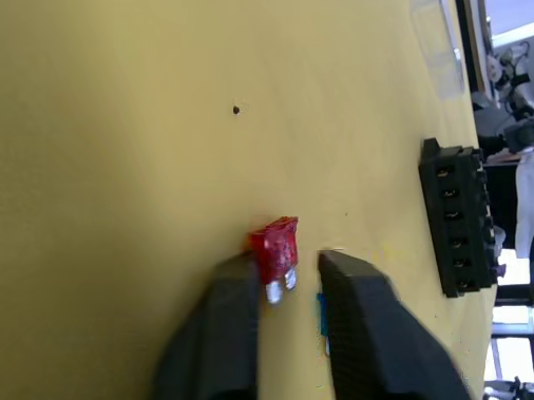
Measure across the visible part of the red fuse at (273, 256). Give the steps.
True size ≈ 2.0 cm
Edges: (273, 222), (273, 303)
Size in the image = 303 − 222 = 81 px
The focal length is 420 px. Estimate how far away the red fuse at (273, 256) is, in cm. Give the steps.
Depth = focal length × true size ÷ size in the image = 420 × 2.0 ÷ 81 = 10.4 cm
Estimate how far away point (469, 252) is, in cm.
26.1
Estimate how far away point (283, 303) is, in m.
0.106
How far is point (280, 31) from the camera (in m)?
0.130
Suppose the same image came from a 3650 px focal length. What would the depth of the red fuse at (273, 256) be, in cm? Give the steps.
Depth = focal length × true size ÷ size in the image = 3650 × 2.0 ÷ 81 = 90.1 cm
